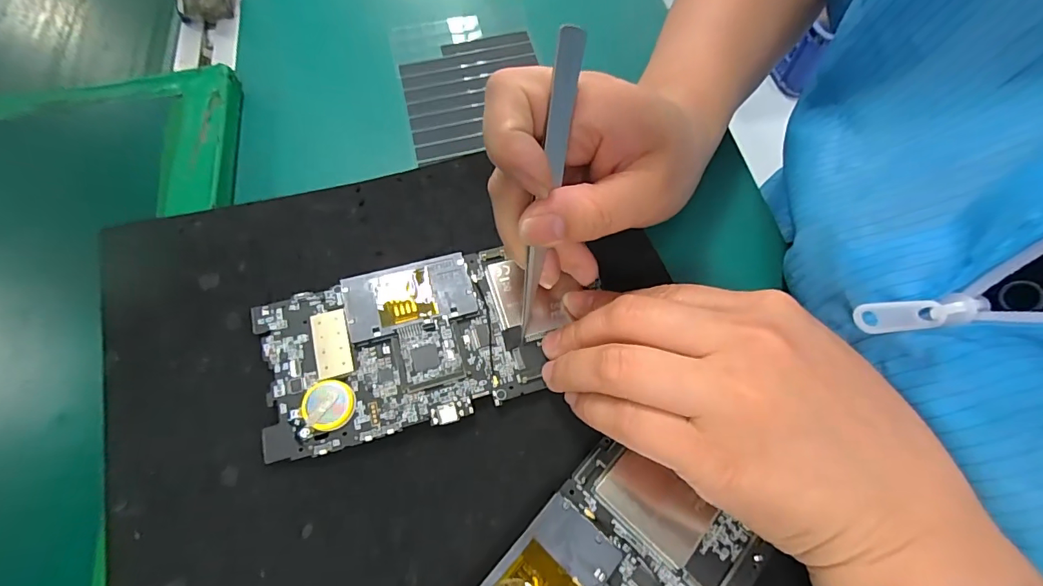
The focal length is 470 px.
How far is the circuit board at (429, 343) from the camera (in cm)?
20.9
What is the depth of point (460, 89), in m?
0.306
